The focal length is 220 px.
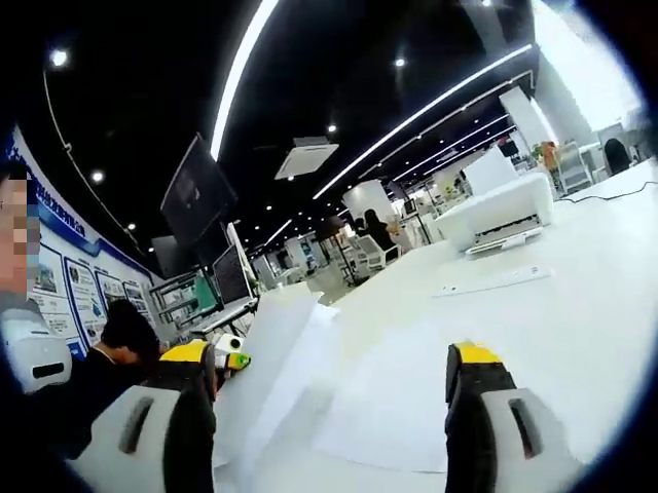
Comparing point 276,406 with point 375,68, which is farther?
point 375,68

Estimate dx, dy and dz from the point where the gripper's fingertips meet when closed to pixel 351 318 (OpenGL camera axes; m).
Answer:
(0.048, -0.141, -0.458)

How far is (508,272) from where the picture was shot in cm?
33.8

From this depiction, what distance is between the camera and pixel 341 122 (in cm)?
314.2

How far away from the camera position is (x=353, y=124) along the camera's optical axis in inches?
130.67

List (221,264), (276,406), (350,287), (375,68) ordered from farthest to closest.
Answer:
(350,287)
(375,68)
(221,264)
(276,406)

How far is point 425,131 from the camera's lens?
4.406 metres

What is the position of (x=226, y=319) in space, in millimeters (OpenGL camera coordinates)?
(-364, -249, -672)

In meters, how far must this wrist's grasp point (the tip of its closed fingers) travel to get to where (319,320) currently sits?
0.131

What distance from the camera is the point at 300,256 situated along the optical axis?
5233 mm

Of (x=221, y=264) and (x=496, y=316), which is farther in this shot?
(x=221, y=264)

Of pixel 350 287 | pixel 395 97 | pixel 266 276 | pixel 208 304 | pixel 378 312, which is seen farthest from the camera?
pixel 350 287

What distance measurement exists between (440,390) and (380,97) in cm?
368.2

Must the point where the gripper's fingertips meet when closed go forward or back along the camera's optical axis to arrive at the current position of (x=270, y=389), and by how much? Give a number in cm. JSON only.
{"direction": "forward", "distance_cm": 7.3}

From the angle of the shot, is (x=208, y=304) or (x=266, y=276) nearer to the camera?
(x=208, y=304)

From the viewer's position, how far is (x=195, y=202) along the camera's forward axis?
0.805 meters

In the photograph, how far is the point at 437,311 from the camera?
38.1 centimetres

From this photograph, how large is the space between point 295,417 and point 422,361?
0.203m

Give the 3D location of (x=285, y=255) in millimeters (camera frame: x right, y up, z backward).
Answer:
(-1089, -142, -5204)

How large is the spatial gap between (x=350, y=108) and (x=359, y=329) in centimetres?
334.8

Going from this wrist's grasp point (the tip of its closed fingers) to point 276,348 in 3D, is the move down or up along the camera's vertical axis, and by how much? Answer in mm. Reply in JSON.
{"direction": "down", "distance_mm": 73}

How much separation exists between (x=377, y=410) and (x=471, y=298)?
280 mm

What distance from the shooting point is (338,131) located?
3405mm

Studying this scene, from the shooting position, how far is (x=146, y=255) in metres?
3.649

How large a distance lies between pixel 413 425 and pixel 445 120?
5.766 meters

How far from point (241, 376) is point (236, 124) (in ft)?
9.344

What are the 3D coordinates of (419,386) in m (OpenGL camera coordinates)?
(0.112, -0.172, -0.213)
